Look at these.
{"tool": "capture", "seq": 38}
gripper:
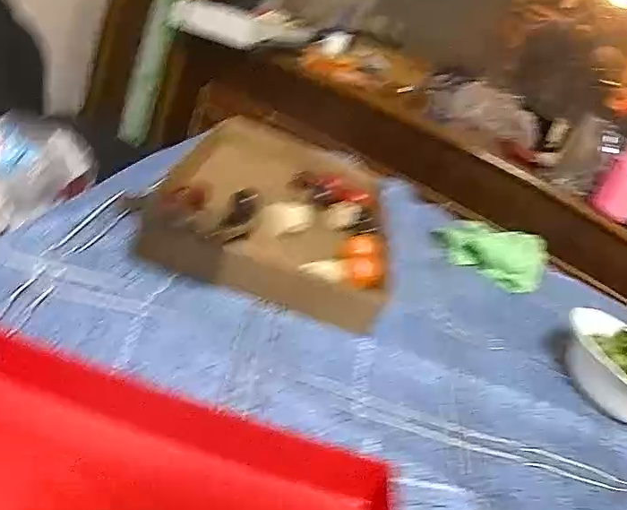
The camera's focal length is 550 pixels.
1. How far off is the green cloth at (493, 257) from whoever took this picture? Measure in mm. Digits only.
644
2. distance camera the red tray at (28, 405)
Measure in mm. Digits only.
254
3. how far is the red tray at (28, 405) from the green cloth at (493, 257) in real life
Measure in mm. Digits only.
541
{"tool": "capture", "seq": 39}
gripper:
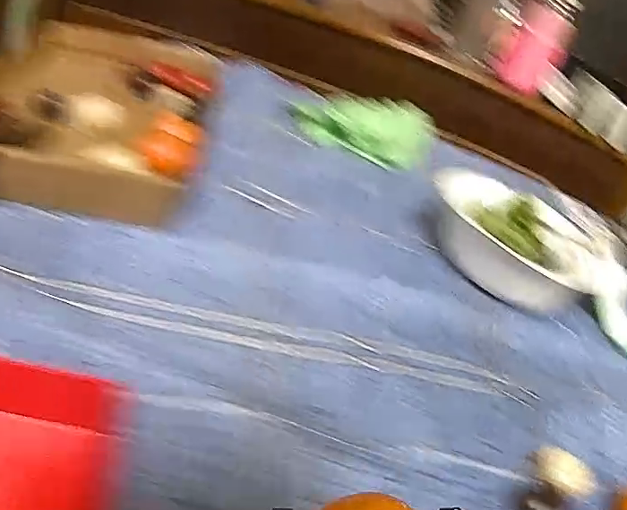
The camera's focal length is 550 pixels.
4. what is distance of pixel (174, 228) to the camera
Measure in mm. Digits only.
361
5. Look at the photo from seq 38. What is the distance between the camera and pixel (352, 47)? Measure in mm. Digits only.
1115
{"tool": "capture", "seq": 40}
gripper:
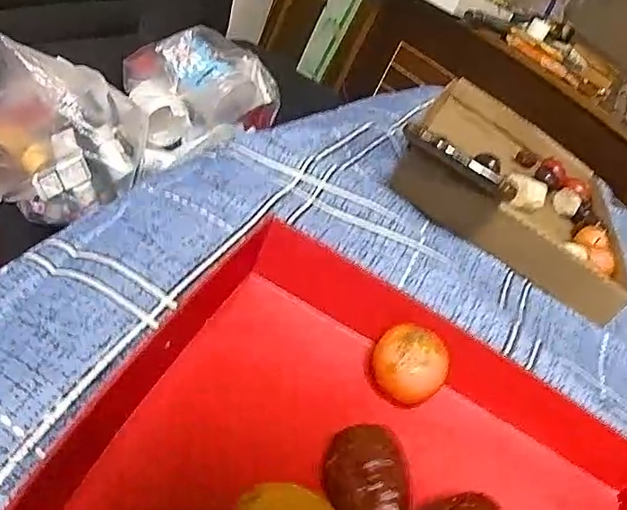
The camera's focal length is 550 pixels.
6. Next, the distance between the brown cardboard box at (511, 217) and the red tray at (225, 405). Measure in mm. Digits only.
258
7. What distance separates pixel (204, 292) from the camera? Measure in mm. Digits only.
203
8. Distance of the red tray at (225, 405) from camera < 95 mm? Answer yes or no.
No.
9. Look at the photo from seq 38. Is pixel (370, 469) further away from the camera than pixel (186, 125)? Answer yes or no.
No.
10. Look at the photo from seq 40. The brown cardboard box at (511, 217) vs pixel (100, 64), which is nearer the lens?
brown cardboard box at (511, 217)
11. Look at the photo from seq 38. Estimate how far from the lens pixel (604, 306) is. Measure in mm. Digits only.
700
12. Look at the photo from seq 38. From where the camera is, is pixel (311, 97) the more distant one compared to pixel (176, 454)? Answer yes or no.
Yes.
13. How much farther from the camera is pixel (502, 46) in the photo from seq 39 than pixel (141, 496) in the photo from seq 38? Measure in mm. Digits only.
577
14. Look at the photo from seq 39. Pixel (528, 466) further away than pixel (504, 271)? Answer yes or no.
No.
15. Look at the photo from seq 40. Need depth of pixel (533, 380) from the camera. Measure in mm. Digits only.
237
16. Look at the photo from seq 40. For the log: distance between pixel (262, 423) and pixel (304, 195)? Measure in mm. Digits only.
172
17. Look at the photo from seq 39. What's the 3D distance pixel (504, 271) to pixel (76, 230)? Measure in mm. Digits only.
301
